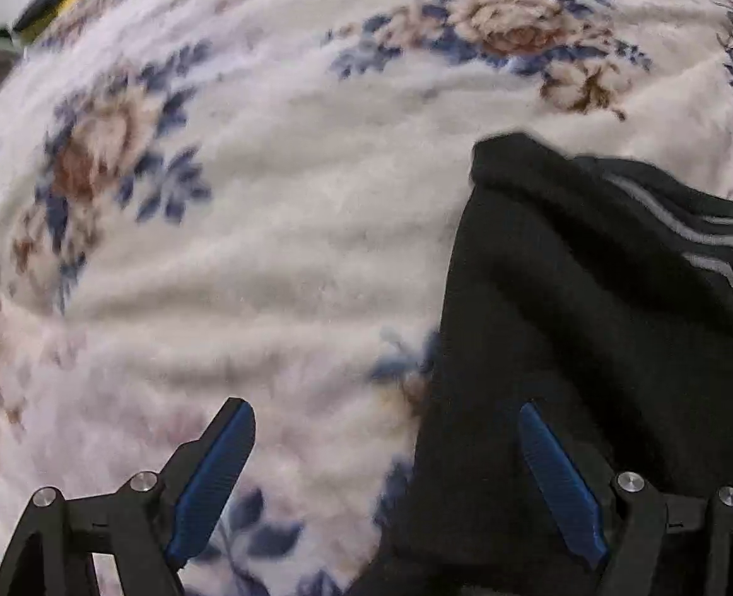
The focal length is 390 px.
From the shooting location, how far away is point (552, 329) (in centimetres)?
15.2

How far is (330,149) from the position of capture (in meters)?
0.205

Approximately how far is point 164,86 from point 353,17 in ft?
0.476

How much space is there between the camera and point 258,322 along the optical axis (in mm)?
178

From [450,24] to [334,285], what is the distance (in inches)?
8.07

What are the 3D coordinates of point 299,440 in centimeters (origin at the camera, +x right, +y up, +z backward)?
(-3.0, -6.4, -16.3)

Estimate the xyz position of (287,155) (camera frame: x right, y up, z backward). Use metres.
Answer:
(-0.045, 0.079, -0.202)

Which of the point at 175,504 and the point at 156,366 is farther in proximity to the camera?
the point at 156,366

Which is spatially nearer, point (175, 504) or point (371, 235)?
point (175, 504)

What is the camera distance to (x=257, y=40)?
0.727 feet

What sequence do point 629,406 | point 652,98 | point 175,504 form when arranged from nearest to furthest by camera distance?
point 175,504, point 629,406, point 652,98

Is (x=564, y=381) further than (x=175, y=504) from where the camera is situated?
Yes

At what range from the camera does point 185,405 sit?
6.67 inches

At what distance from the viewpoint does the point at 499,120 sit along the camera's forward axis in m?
0.201

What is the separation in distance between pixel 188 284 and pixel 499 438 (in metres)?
0.163

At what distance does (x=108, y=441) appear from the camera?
16.7 cm

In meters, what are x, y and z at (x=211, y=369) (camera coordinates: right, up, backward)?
(-0.075, -0.034, -0.173)

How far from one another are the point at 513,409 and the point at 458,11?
267mm

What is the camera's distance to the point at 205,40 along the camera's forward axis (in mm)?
228

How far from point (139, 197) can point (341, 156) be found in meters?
0.126

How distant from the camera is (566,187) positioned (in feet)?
0.520

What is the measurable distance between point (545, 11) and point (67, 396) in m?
0.426

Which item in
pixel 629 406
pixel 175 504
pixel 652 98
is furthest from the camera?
pixel 652 98
